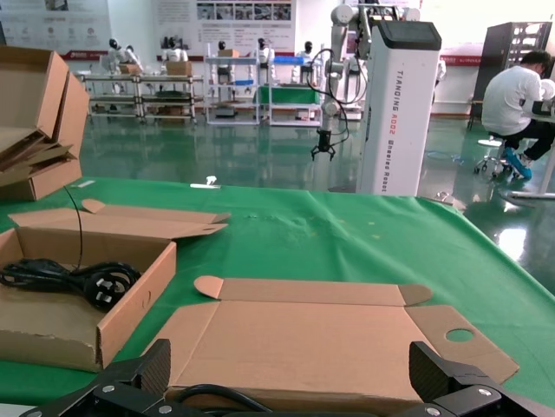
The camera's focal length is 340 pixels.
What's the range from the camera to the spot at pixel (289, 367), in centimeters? 29.7
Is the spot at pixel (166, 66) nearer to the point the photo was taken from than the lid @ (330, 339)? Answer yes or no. no
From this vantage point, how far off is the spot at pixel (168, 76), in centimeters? 583.8
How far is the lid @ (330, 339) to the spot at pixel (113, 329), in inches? 8.6
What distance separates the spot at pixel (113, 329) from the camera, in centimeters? 33.6
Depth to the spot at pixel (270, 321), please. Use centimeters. 38.7
